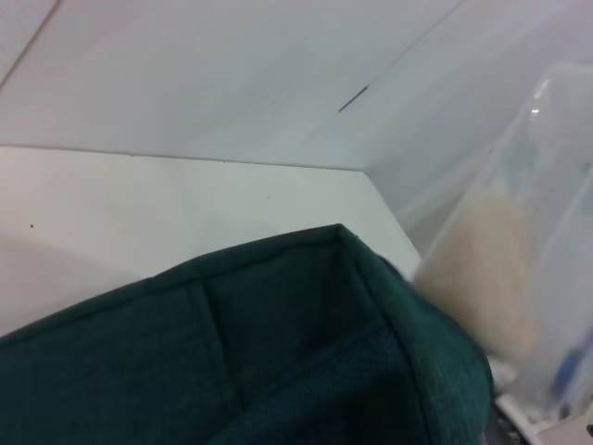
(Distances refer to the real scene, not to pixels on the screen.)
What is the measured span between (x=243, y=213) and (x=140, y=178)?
0.122 m

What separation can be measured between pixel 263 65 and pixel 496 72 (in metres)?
0.448

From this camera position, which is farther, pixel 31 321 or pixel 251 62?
pixel 251 62

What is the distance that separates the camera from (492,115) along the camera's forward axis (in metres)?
0.970

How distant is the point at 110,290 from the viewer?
0.364 metres

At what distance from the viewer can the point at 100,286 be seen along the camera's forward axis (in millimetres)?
387

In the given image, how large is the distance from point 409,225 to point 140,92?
1180mm

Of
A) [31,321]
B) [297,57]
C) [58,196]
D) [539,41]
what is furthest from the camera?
[539,41]

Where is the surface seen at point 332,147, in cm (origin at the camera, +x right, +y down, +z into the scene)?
(5.4, -10.0, 73.0)

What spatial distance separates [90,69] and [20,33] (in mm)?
57

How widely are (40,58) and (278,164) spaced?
0.370m

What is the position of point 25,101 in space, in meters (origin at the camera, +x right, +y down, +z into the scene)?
(-0.172, -0.080, 0.370)

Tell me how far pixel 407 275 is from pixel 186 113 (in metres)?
0.437

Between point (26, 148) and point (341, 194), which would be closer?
point (26, 148)

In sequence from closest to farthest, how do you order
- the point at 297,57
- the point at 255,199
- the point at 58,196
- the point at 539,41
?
the point at 58,196
the point at 297,57
the point at 255,199
the point at 539,41

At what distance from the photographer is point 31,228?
0.372m

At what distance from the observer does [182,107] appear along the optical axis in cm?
46.6

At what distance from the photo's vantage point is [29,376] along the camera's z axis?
0.270 m

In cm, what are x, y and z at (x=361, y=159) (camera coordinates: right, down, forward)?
(10.6, -9.7, 83.7)

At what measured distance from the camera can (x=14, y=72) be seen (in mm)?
343

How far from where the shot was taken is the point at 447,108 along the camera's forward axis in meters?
0.825

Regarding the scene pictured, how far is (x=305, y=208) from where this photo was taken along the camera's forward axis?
2.235ft

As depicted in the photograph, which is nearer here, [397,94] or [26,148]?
[26,148]
